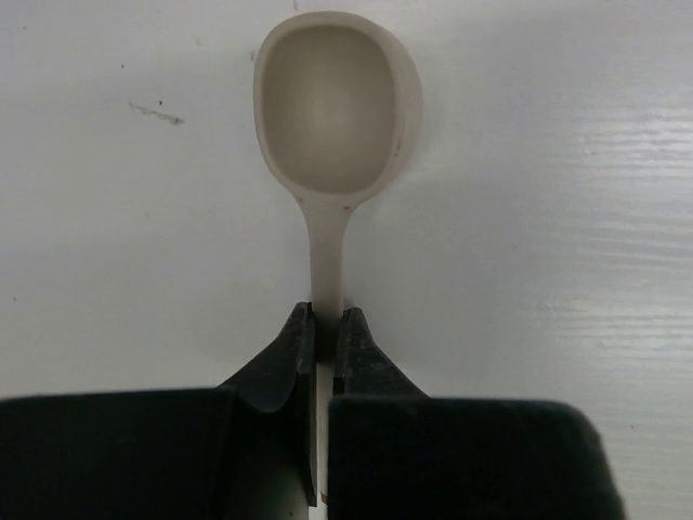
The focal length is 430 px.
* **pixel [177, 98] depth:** 5.6 inches
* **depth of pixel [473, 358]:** 5.7 inches
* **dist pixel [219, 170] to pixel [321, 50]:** 2.4 inches
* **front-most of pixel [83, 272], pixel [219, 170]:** pixel [219, 170]
